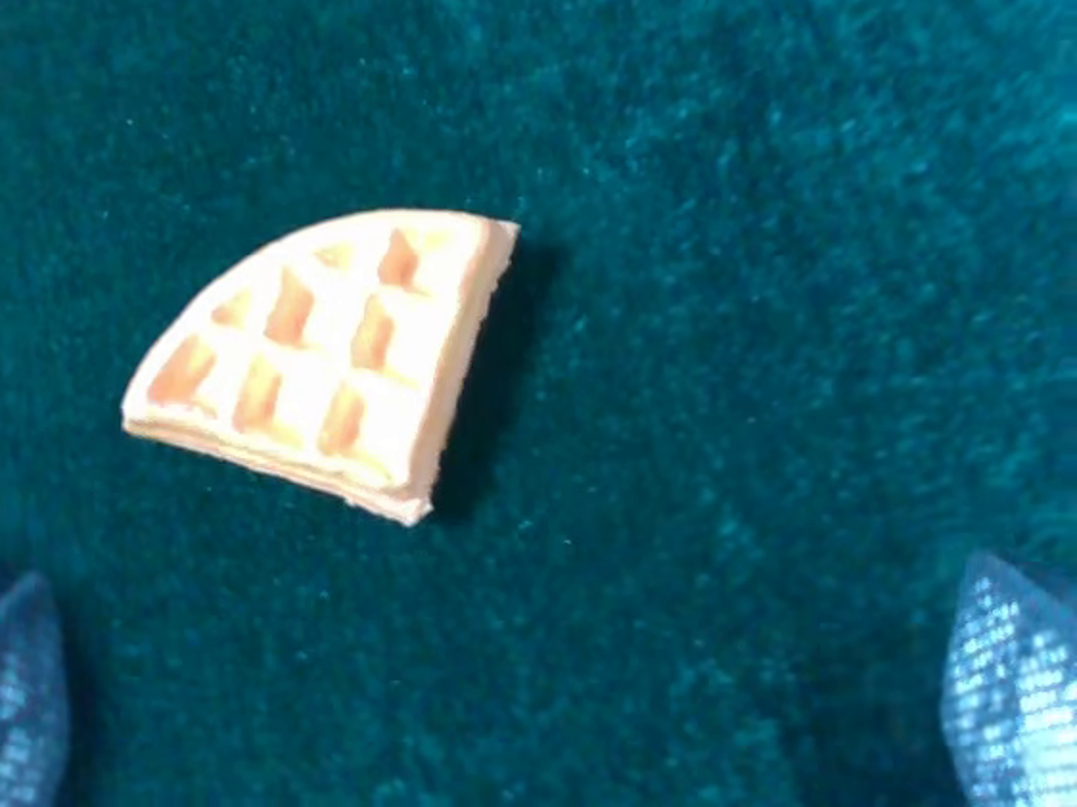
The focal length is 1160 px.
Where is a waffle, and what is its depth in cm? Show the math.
Location: (320, 361)
Edges: (202, 293), (465, 376)
Apparent size = √((465 - 202)² + (376 - 293)²) = 276 px
True size ≈ 7.1 cm
Distance = focal length · true size / apparent size = 1160 · 7.1 / 276 = 29.8 cm
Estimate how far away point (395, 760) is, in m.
0.32
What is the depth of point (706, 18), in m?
0.35
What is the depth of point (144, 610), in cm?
31.9
